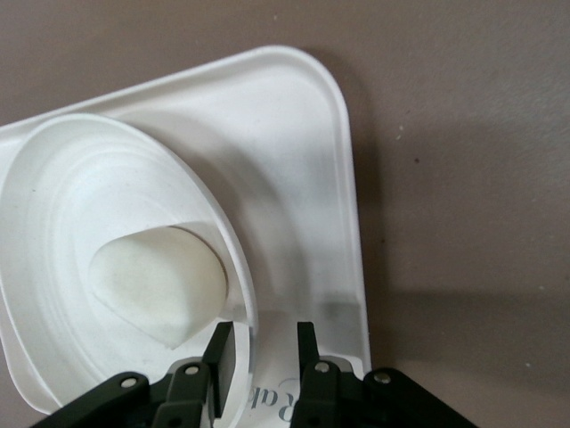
* **farther item, the surface at (x=138, y=198) vs the bun at pixel (x=160, y=281):** surface at (x=138, y=198)
* **the tray at pixel (x=294, y=169) observed depth (inches):** 6.1
* **the surface at (x=354, y=156) camera depth (inches):** 5.8
* **deeper object, the surface at (x=77, y=258) vs the surface at (x=419, y=398):** surface at (x=77, y=258)
* **distance camera to the surface at (x=48, y=223) (inches):** 8.7
* **which farther the surface at (x=459, y=358) or the surface at (x=139, y=374):** surface at (x=459, y=358)
* **est. distance the surface at (x=354, y=156) to the tray at pixel (x=294, y=169) (inches):** 1.1
